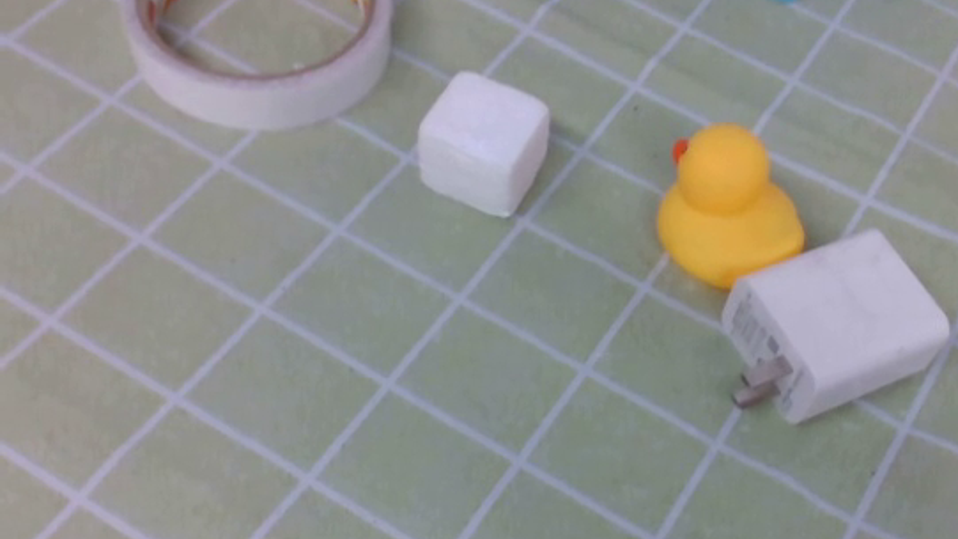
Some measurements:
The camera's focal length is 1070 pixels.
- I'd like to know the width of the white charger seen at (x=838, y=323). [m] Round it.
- 0.06 meters.
